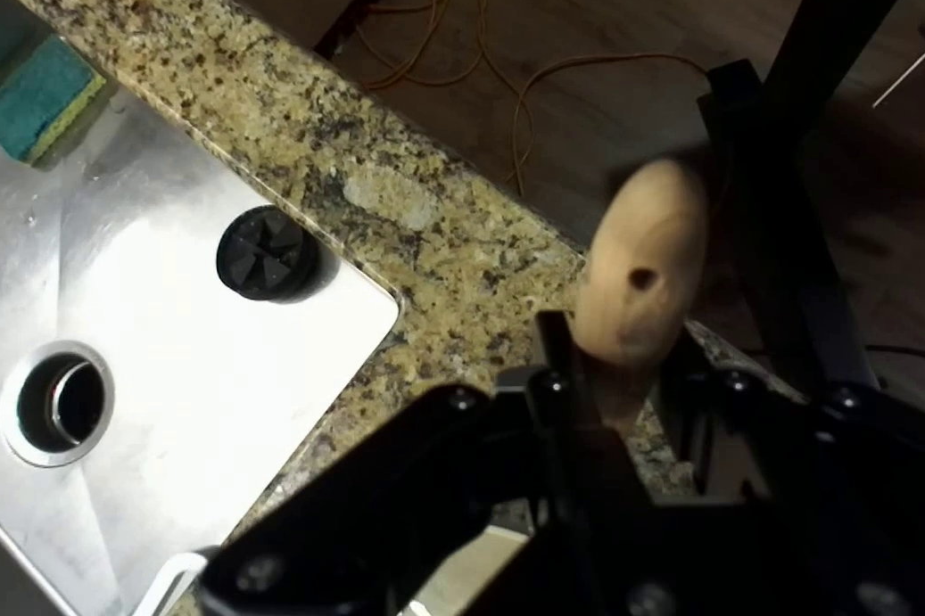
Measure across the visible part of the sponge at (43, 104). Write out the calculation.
True size ≈ 7.4 cm
Edge pixels: (10, 75), (68, 126)
Size in the image = √((68 - 10)² + (126 - 75)²) = 77 px
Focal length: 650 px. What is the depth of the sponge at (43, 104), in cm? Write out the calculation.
Distance from the camera = focal length × true size / size in the image = 650 × 7.4 / 77 = 62.5 cm
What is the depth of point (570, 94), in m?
1.29
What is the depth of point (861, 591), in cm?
6.9
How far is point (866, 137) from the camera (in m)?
1.18
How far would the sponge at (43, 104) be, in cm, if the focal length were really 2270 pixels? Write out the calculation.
Distance from the camera = focal length × true size / size in the image = 2270 × 7.4 / 77 = 218.2 cm
